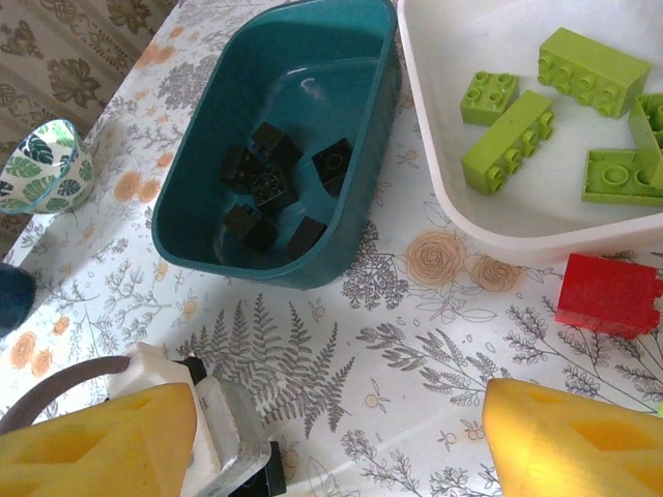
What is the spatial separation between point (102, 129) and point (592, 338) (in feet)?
1.894

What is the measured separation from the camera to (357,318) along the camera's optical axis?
0.933 feet

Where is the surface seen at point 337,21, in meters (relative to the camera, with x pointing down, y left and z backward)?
(-0.194, -0.002, -0.343)

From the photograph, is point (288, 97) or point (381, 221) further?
point (288, 97)

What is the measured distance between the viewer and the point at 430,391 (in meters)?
0.247

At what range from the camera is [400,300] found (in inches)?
10.90

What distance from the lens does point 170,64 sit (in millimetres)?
519

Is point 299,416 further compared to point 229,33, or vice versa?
point 229,33

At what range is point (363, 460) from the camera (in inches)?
9.77

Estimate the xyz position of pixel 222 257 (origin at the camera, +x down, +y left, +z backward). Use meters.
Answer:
(0.008, 0.097, -0.349)

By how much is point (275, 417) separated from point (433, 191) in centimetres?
19.8

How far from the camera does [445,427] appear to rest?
0.237m

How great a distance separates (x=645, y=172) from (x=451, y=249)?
118mm

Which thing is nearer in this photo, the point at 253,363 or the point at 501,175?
the point at 501,175

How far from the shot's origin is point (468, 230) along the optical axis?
8.18 inches

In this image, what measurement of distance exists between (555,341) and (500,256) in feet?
0.188

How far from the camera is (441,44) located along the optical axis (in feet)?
1.087
